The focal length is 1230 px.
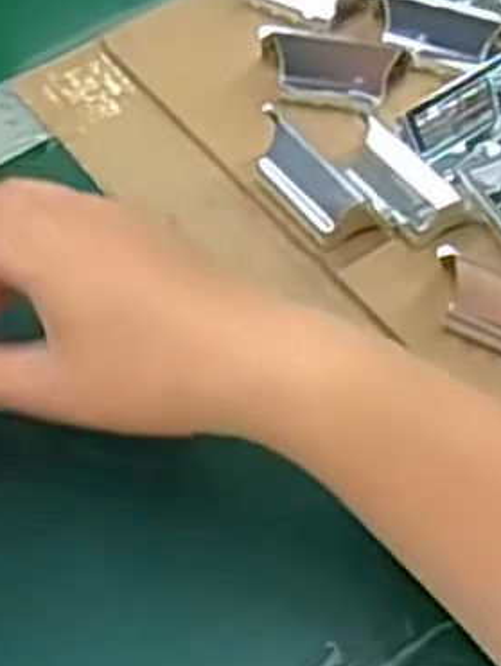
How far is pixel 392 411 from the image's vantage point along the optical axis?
37.1 centimetres

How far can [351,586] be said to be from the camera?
0.426 meters

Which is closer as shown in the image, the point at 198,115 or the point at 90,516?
the point at 90,516

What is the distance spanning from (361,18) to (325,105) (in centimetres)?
6.1

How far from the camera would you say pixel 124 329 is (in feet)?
1.223

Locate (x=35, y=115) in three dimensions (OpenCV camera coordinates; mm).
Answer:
(-96, -96, 539)

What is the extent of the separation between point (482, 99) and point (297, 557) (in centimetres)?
22.5

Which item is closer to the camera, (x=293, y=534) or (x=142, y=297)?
(x=142, y=297)

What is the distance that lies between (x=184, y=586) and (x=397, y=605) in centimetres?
7.1

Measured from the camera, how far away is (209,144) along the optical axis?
52.8cm

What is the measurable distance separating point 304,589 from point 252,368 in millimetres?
97

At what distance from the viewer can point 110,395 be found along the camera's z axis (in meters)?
0.373

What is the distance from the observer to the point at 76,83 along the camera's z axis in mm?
550

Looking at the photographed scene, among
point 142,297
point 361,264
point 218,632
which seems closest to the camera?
point 142,297

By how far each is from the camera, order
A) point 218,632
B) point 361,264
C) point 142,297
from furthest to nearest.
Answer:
point 361,264 → point 218,632 → point 142,297

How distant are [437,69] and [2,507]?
0.894ft

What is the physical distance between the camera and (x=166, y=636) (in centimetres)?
41.8

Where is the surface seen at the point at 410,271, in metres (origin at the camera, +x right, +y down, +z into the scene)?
(0.063, -0.024, 0.488)

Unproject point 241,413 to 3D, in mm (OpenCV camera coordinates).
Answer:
(-3, 23, 367)

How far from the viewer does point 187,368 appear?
1.208 ft

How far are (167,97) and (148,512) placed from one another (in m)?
0.198

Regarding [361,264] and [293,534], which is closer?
[293,534]

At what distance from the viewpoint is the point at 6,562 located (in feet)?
1.401
